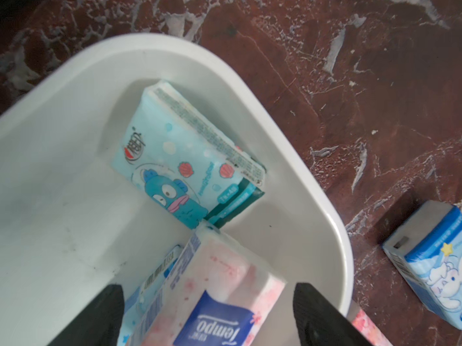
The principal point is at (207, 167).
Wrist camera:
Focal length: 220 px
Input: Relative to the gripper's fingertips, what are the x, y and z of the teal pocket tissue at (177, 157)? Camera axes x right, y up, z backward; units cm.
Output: [-1.5, 5.6, -1.1]
